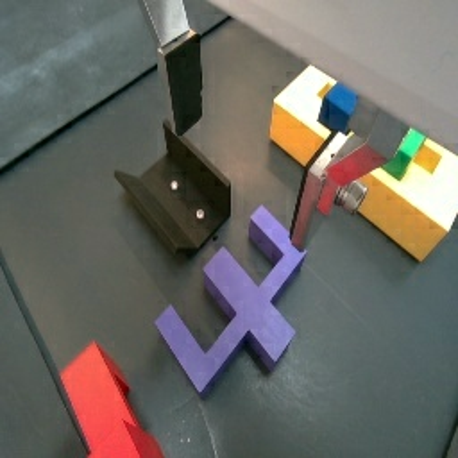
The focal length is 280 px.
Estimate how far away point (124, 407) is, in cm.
20.6
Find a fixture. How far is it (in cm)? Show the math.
Pixel: (179, 201)
Opposite edges: (151, 167), (215, 231)
Size in pixels = √((215 - 151)² + (231 - 167)²) = 91 px
True size ≈ 12.0 cm
Depth = focal length × true size / size in pixels = 280 × 12.0 / 91 = 36.9 cm
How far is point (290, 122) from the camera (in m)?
0.374
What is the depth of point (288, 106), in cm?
36.9
